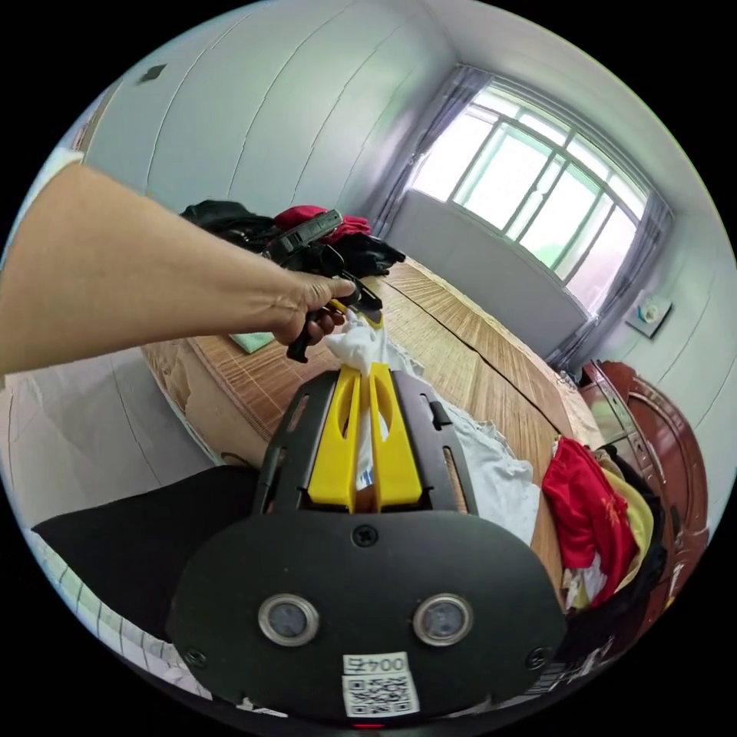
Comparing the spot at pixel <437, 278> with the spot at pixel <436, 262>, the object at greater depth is the spot at pixel <436, 262>.
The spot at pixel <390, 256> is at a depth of 3 ft.
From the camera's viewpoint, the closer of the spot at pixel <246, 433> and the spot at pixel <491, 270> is the spot at pixel <246, 433>.
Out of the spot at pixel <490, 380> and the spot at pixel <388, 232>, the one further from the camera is the spot at pixel <388, 232>.
